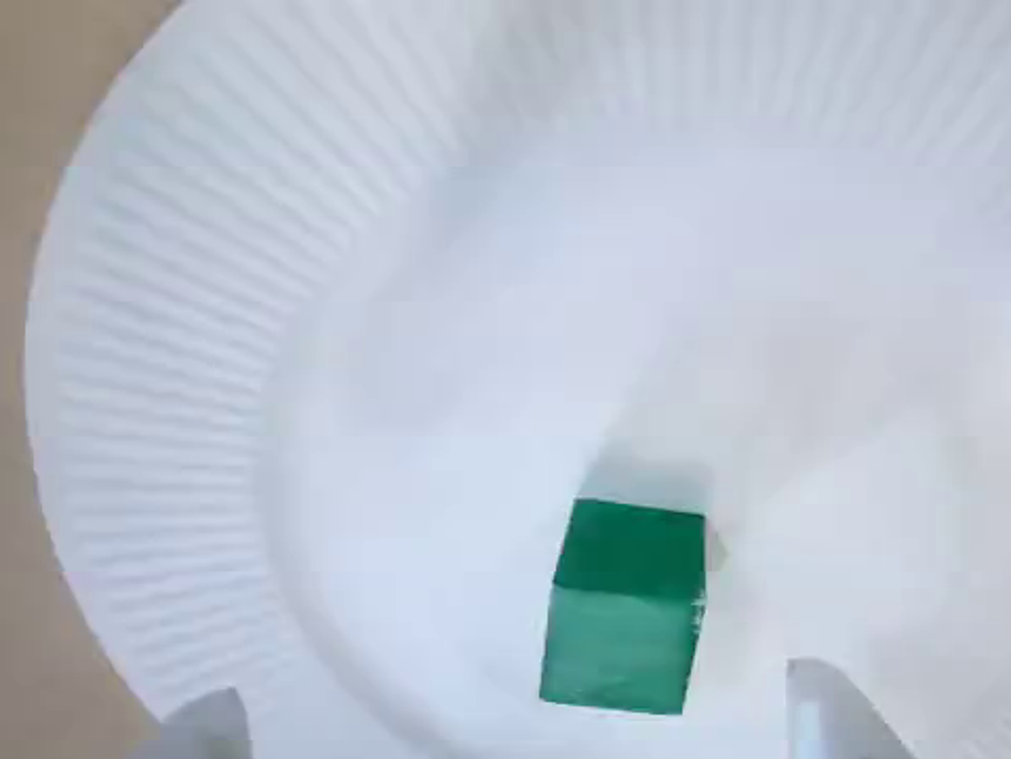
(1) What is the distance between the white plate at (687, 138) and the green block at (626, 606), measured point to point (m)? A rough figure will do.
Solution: 0.07
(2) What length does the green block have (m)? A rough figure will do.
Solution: 0.03
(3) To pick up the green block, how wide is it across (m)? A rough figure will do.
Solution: 0.02
